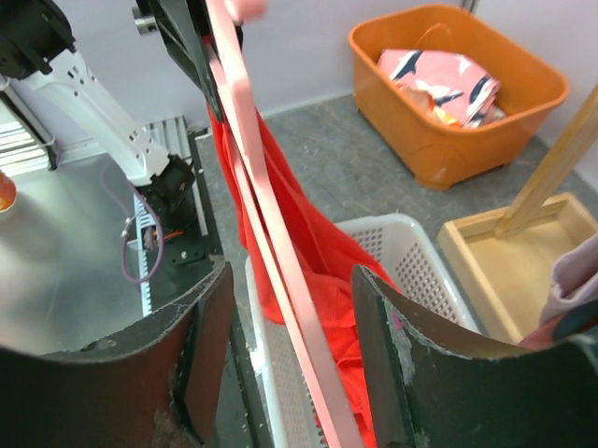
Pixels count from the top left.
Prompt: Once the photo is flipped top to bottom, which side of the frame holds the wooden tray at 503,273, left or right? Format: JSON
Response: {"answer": "right"}

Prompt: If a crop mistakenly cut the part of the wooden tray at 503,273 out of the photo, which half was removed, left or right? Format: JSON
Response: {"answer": "right"}

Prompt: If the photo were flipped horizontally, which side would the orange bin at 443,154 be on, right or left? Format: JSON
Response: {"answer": "left"}

